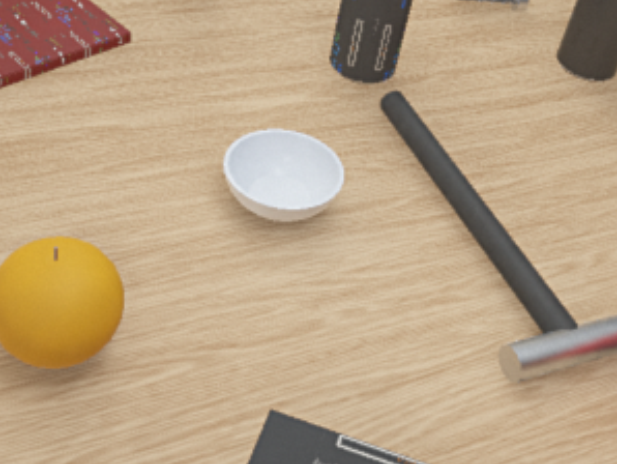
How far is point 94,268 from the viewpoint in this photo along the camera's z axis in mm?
588

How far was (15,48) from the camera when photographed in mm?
837

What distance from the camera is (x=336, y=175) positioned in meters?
0.755

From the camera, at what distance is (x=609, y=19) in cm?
90.9

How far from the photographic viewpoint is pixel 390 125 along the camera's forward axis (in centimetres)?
85.8

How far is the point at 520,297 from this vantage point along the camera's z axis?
2.319 ft

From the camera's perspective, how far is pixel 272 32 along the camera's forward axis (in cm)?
94.1

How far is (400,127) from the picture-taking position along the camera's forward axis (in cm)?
83.1

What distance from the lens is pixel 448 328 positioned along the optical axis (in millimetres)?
692
